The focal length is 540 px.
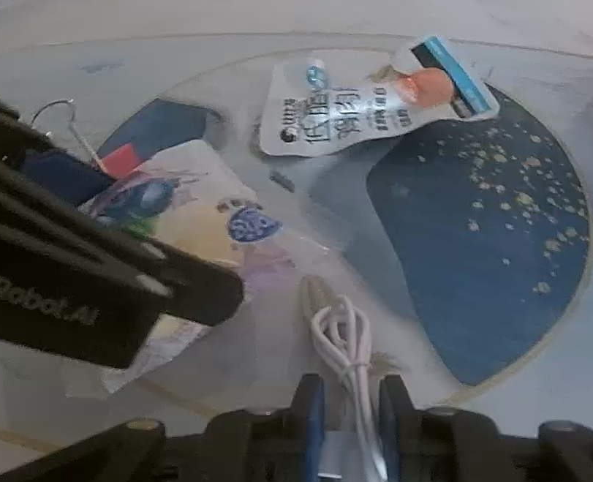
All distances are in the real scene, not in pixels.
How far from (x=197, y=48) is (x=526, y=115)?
218 mm

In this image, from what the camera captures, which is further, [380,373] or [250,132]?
[250,132]

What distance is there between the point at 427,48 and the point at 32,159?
21.0 centimetres

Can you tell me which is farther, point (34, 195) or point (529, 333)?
point (529, 333)

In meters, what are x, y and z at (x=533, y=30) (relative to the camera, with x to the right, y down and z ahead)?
(0.170, -0.157, 0.350)

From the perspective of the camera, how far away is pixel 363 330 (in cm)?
16.5

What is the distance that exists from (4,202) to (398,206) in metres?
0.173

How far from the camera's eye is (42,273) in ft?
0.291

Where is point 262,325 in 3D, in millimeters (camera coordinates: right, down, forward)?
(-12, 30, 197)

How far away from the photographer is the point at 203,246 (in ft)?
0.551

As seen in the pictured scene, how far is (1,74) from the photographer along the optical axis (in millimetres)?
370

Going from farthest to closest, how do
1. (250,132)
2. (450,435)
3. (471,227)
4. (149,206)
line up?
(250,132) → (471,227) → (149,206) → (450,435)

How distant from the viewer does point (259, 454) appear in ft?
0.306

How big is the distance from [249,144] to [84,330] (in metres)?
0.185

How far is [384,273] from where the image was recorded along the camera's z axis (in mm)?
208

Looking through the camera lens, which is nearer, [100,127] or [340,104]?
[340,104]

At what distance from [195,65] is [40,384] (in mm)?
227

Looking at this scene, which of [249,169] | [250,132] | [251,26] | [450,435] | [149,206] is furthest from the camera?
[251,26]

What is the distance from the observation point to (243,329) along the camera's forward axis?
0.641 feet

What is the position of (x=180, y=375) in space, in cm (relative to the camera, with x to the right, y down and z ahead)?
(-4.1, 4.6, 18.4)

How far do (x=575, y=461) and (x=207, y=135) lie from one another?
24.5 cm

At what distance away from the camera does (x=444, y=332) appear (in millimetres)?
187

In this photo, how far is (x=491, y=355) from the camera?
17.9 cm
